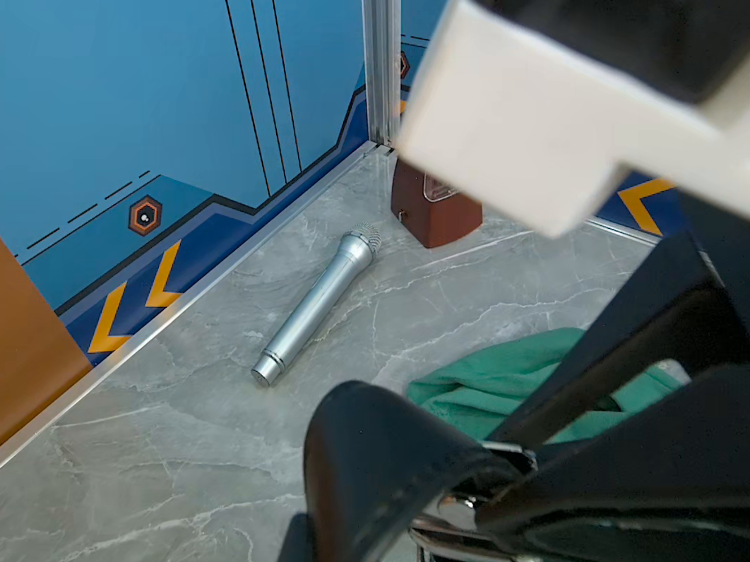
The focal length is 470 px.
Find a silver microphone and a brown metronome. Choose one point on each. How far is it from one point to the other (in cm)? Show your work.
Silver microphone: at (360, 242), depth ≈ 59.3 cm
Brown metronome: at (440, 215), depth ≈ 60.8 cm
Gap across the image ≈ 10.9 cm
Depth gap = 60.8 - 59.3 = 1.5 cm
Distance = sqrt(gap across the image^2 + depth gap^2) = sqrt(10.9^2 + 1.5^2) = 11.0 cm
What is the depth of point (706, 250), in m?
0.103
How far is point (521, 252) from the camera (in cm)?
61.4
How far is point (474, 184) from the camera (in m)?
0.062
